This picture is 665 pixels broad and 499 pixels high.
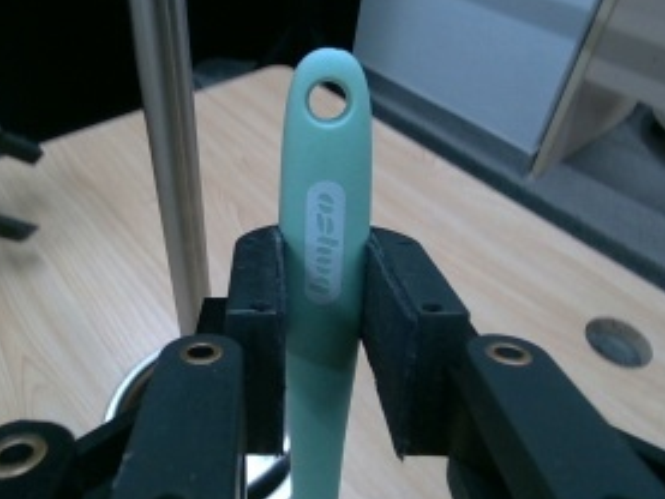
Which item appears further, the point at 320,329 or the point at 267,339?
the point at 320,329

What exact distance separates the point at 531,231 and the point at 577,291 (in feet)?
0.26

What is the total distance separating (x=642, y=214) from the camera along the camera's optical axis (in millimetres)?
1551

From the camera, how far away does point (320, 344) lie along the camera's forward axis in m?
0.11

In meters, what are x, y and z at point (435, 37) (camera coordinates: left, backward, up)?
(-0.314, -1.632, 0.656)

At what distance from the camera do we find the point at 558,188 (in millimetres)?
1607

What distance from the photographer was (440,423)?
0.08 metres

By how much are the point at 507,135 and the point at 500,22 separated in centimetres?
32.3

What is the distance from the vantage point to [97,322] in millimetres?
408

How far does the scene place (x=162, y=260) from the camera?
46.4 cm

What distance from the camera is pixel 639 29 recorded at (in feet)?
4.17

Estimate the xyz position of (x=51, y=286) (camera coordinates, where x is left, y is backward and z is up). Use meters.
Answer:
(0.243, -0.429, -0.033)

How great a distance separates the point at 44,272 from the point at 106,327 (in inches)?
3.61

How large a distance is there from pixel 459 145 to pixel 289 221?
171.4cm

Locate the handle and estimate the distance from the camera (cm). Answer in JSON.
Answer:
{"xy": [322, 226], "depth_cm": 9.6}

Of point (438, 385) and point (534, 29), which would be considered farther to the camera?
point (534, 29)

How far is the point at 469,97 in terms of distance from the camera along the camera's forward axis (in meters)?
1.64

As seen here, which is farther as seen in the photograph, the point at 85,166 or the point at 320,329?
the point at 85,166
